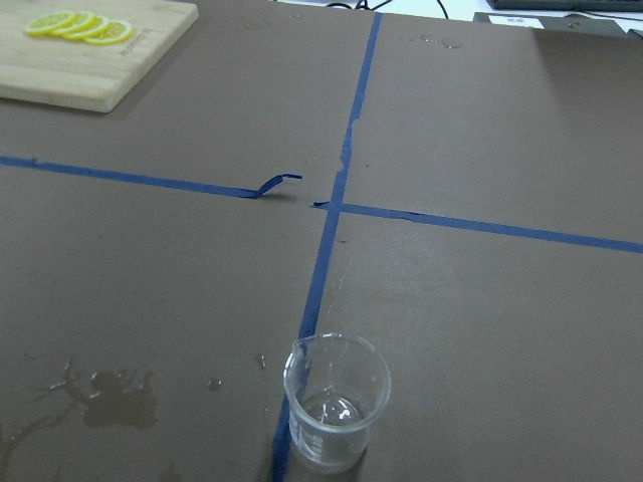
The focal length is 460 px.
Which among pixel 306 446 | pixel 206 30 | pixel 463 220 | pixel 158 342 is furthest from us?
pixel 206 30

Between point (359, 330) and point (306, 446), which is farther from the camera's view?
point (359, 330)

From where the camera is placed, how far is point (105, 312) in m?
0.304

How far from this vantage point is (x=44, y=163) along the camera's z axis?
402mm

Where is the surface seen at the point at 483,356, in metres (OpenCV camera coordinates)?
(0.102, 0.074, 0.293)

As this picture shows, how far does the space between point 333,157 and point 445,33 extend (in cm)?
30.6

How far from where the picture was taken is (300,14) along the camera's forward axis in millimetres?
628

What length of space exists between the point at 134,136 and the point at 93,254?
14.5cm

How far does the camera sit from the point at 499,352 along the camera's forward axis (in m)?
0.295

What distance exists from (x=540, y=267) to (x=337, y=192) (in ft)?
0.550

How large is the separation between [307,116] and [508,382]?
0.307 metres

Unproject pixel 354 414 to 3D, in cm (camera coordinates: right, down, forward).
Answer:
(1.8, 10.0, 26.5)

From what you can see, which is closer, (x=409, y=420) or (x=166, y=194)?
(x=409, y=420)

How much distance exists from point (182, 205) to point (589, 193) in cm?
34.7

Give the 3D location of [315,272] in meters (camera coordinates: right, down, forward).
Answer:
(-0.005, 0.024, 0.333)

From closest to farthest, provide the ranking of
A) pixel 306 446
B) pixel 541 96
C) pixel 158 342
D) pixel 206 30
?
1. pixel 306 446
2. pixel 158 342
3. pixel 541 96
4. pixel 206 30

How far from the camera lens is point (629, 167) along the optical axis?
431 millimetres

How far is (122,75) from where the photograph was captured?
18.54 inches

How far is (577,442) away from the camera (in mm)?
260

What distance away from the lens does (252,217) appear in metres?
0.368

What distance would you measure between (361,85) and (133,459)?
0.416 m

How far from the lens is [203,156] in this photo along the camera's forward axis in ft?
1.370

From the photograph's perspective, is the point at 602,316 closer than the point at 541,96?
Yes
